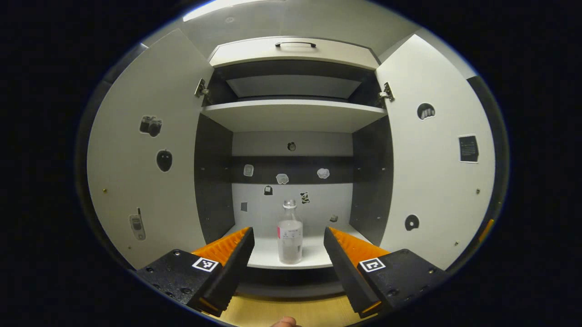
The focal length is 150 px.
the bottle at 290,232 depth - 281 millimeters
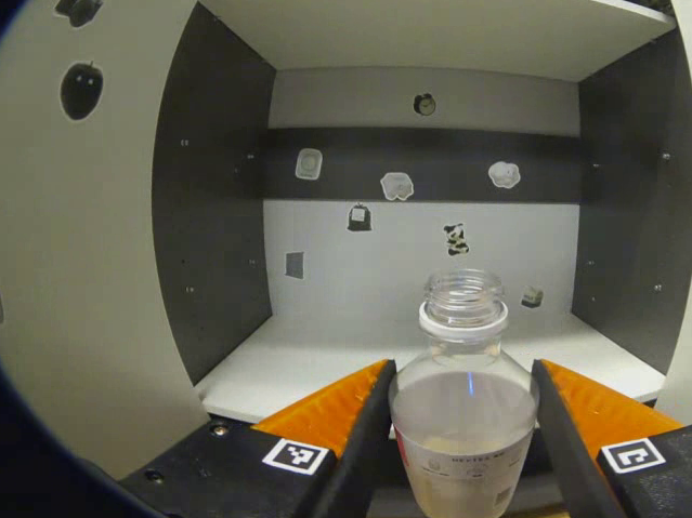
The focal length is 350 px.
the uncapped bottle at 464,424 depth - 107 millimeters
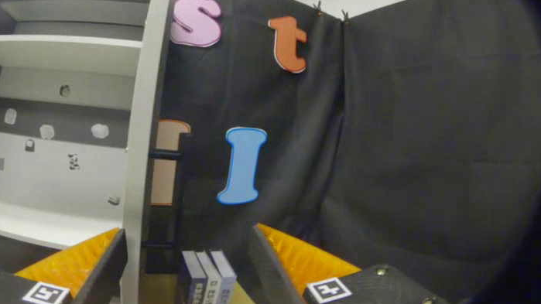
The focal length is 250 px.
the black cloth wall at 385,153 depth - 876 millimeters
